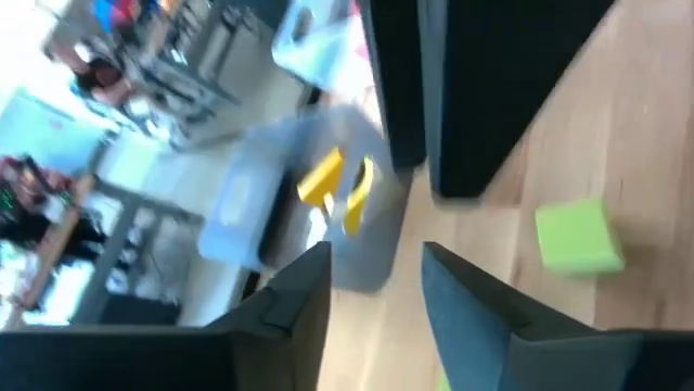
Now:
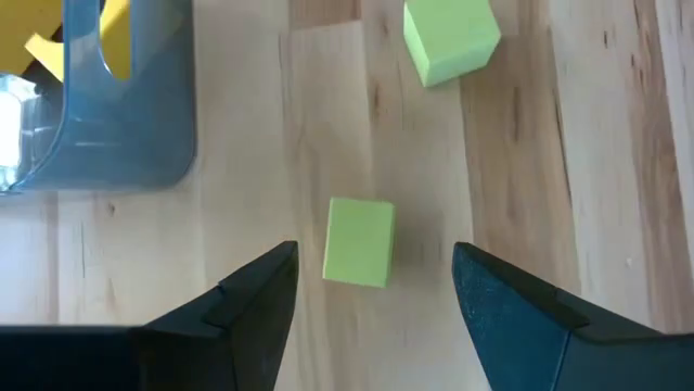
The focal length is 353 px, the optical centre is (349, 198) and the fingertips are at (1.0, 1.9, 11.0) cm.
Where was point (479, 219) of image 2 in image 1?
out of view
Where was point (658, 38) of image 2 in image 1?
out of view
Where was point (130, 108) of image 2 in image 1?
[353, 248]
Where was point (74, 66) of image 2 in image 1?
[332, 222]
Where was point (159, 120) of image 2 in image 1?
[369, 254]
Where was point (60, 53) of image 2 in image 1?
[332, 208]
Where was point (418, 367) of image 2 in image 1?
out of view
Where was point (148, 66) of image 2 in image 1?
[369, 224]
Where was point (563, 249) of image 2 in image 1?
out of view
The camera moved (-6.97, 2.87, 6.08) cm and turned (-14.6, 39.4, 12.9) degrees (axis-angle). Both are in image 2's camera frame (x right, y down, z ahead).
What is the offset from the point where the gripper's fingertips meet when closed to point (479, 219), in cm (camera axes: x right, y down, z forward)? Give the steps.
Match in image 1: out of view, so can't triangulate
Estimated depth ≈ 16.3 cm
Right of the camera = (x − centre x) × depth ÷ focal length = (479 − 349) × 16.3 ÷ 353 = 6.0 cm
Down from the camera = (y − centre y) × depth ÷ focal length = (219 − 198) × 16.3 ÷ 353 = 1.0 cm
From the fingertips = (right, down, depth) − fingertips = (6.0, 1.0, 16.3) − (1.0, 1.9, 11.0) = (5.0, -0.9, 5.3) cm
Would closing now pinch that exact spot? no
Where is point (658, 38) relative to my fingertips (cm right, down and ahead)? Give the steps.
Match in image 1: out of view, so can't triangulate
Estimated depth ≈ 15.7 cm
Right of the camera ≈ 14.0 cm
Down from the camera ≈ -7.2 cm
From the fingertips = (right, down, depth) − fingertips = (14.0, -7.2, 15.7) − (1.0, 1.9, 11.0) = (13.0, -9.1, 4.7) cm
Would closing now pinch that exact spot? no
